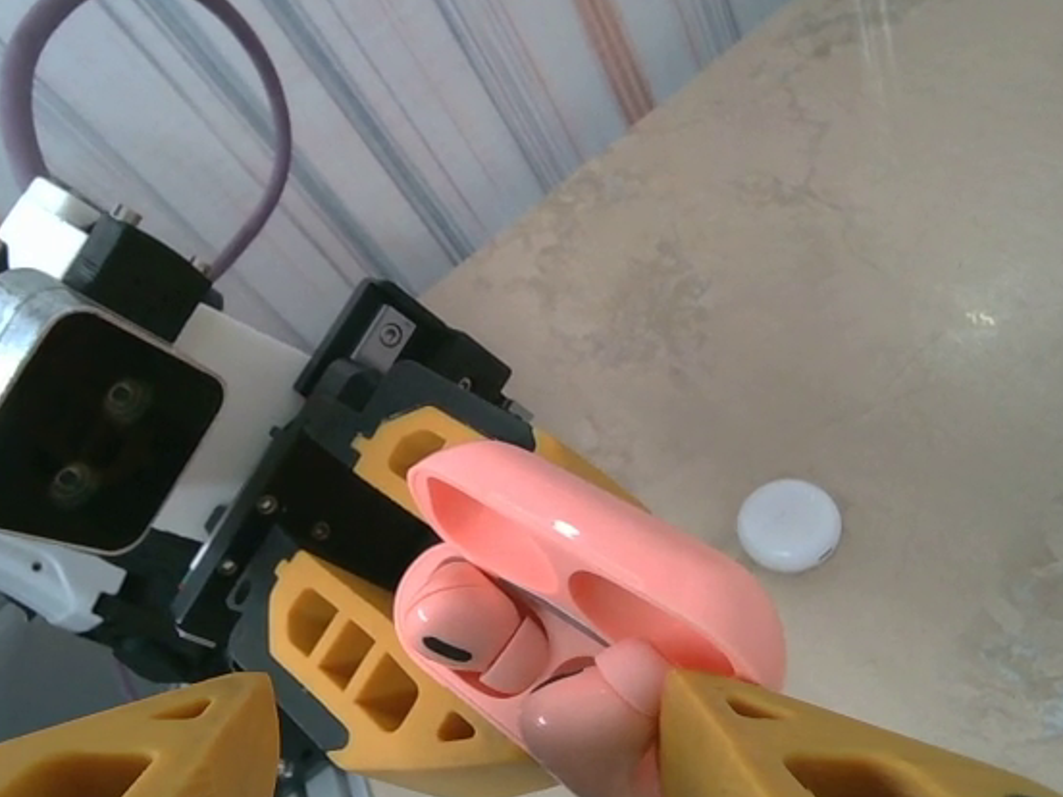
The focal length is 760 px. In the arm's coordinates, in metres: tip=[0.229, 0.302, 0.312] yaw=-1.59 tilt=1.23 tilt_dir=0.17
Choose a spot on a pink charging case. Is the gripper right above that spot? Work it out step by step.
Pink charging case: at (597, 576)
Where the gripper would land: (504, 730)
Gap right in the picture ≈ 0.018 m
Gap up in the picture ≈ 0.016 m
Picture right, in the arm's axes = (cos(yaw), sin(yaw)) = (cos(-1.59), sin(-1.59)) = (-0.019, -1.000)
Picture up, in the arm's axes = (-sin(yaw), cos(yaw)) = (1.000, -0.019)
Move = gap right × picture right + gap up × picture up = 0.018 × (-0.019, -1.000) + 0.016 × (1.000, -0.019) = (0.016, -0.018) m
Target = tip + move = (0.229, 0.302) + (0.016, -0.018) = (0.245, 0.284) m
Length of the move = √(0.016² + (-0.018)²) = 0.024 m
Lined up (within 0.02 m)? 0.024 ≥ 0.02, so no
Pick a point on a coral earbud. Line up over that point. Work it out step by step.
Coral earbud: at (465, 624)
Where the gripper would land: (504, 730)
Gap right in the picture ≈ -0.005 m
Gap up in the picture ≈ 0.016 m
Picture right, in the arm's axes = (cos(yaw), sin(yaw)) = (cos(-1.59), sin(-1.59)) = (-0.019, -1.000)
Picture up, in the arm's axes = (-sin(yaw), cos(yaw)) = (1.000, -0.019)
Move = gap right × picture right + gap up × picture up = -0.005 × (-0.019, -1.000) + 0.016 × (1.000, -0.019) = (0.016, 0.005) m
Target = tip + move = (0.229, 0.302) + (0.016, 0.005) = (0.245, 0.307) m
Length of the move = √(0.016² + 0.005²) = 0.017 m
Lined up before the move (within 0.02 m)? 0.017 < 0.02, so yes
